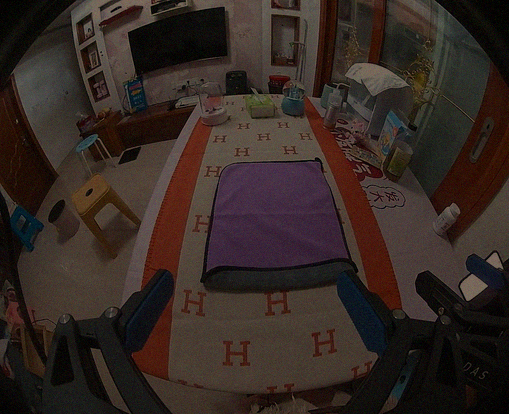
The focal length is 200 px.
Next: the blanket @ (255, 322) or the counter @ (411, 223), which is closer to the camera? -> the blanket
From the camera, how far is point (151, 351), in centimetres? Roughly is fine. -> ~25 centimetres
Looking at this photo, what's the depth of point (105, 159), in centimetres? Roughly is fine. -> ~189 centimetres
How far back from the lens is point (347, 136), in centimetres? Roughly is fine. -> ~64 centimetres
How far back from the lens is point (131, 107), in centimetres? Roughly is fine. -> ~180 centimetres
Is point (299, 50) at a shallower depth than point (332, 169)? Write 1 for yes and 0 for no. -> 0
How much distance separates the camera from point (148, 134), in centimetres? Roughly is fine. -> ~190 centimetres
